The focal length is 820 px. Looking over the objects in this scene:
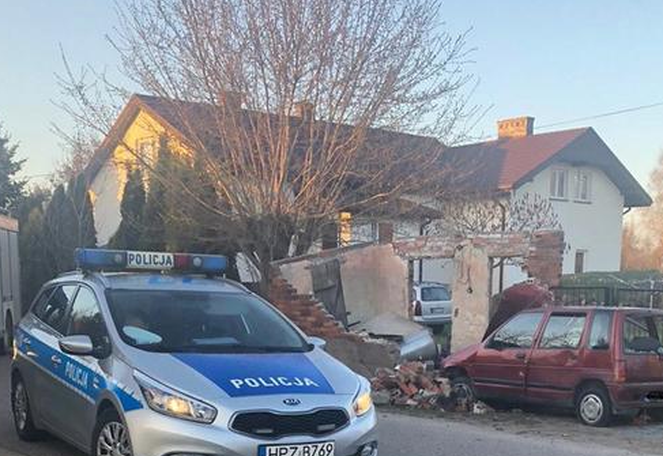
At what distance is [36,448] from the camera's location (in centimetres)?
777

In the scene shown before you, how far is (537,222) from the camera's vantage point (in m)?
26.3

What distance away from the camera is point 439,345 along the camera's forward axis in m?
16.7

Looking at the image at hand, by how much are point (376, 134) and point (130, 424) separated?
10799 mm

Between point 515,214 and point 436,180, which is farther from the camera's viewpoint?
point 515,214

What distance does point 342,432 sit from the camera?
5.75 meters

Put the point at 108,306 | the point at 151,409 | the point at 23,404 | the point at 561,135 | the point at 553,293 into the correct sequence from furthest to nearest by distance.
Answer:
1. the point at 561,135
2. the point at 553,293
3. the point at 23,404
4. the point at 108,306
5. the point at 151,409

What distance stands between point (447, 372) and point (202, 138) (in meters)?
6.80

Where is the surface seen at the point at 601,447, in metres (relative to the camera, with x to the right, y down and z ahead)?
(2.78, 2.26, 8.39)

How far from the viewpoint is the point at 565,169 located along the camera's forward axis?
34.1 metres

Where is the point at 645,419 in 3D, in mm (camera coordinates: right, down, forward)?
(3940, 2407, 10159)

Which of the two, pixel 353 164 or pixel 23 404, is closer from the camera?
pixel 23 404

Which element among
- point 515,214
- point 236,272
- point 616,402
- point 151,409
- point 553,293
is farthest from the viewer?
point 515,214

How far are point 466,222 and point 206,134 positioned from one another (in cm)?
886

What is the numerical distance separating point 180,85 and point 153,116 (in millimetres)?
1278

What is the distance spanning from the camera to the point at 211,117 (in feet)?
51.0

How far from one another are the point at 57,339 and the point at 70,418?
78cm

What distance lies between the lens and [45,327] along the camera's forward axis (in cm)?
782

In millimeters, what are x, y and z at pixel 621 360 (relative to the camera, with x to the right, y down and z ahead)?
(3443, 1569, 9636)

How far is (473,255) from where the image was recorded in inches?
555

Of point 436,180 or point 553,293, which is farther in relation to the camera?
point 436,180

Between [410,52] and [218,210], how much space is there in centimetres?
477

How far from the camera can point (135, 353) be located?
6081mm
